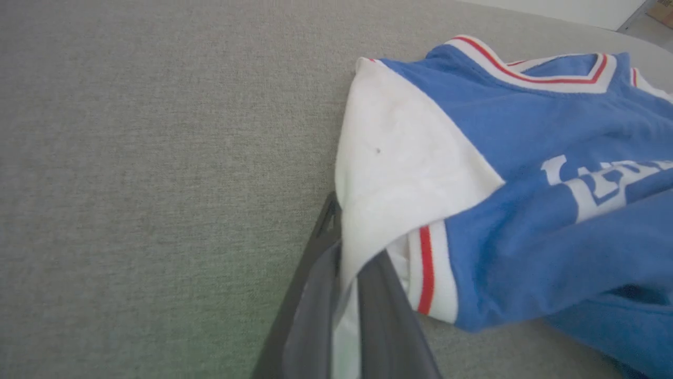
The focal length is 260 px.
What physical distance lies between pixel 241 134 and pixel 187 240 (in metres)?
0.063

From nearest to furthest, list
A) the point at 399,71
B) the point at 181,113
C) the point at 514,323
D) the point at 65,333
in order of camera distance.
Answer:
the point at 65,333 < the point at 514,323 < the point at 181,113 < the point at 399,71

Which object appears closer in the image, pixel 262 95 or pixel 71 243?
pixel 71 243

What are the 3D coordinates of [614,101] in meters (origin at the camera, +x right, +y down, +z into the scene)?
(0.216, -0.060, 0.186)

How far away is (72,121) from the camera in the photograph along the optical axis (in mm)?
137

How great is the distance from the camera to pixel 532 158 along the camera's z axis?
0.508ft

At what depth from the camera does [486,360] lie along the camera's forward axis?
115mm

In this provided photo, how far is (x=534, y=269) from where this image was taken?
0.114 m

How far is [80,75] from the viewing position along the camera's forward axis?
0.153 meters

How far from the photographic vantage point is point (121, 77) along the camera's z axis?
0.156 m

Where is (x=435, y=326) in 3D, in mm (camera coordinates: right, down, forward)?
(47, 69, 118)

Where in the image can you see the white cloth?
[347,316]

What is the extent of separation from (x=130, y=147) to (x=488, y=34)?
32.5 centimetres

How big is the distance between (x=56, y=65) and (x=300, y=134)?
0.168 metres

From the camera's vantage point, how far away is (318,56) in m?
0.192

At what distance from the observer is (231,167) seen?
5.38 inches

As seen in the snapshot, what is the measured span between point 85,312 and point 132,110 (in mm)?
106

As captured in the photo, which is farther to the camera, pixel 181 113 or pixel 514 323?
pixel 181 113
